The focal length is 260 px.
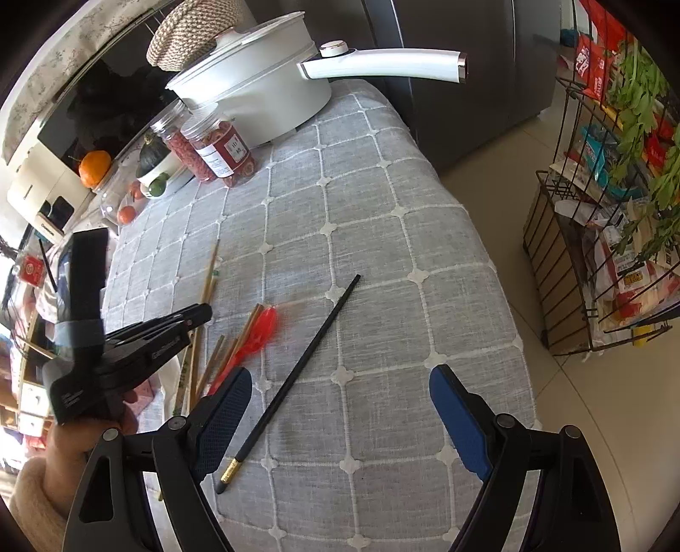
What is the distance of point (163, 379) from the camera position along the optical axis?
24.7 cm

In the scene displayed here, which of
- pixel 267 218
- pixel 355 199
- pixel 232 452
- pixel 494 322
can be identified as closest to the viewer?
pixel 494 322

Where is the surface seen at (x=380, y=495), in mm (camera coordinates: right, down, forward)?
(28, 144, 151)

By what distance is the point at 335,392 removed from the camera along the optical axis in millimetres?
193

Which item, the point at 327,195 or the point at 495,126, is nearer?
the point at 327,195

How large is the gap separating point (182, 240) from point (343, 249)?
0.814 ft

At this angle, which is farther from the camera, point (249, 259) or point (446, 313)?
point (249, 259)

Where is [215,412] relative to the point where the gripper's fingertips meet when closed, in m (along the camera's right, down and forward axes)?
(-0.045, 0.003, -0.052)

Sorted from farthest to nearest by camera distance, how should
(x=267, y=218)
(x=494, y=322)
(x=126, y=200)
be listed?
1. (x=126, y=200)
2. (x=267, y=218)
3. (x=494, y=322)

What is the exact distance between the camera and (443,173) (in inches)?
23.25

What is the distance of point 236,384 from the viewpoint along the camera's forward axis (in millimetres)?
97

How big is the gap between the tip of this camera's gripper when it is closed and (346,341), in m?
0.077

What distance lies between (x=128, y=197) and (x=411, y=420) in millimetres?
673

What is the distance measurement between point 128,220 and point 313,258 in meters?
0.481

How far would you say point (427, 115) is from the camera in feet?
1.321

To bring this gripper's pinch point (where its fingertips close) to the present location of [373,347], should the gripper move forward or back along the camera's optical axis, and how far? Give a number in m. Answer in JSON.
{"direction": "forward", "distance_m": 0.069}

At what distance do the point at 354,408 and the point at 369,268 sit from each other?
11.5cm

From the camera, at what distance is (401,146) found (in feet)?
0.861

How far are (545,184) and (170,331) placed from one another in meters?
0.517

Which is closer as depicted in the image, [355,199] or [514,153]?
[355,199]

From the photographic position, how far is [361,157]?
0.904 ft

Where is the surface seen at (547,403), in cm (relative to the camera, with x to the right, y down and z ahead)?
(40.5, 20.6, 36.7)

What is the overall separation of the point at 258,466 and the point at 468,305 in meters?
0.220

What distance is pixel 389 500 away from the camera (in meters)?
0.147

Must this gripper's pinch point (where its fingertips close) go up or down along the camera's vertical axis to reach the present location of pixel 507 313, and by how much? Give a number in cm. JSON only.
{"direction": "up", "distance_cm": 2.5}

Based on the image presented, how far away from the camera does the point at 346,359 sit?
0.658 ft

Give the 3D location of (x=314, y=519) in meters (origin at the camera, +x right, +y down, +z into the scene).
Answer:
(-0.022, 0.177, 0.153)
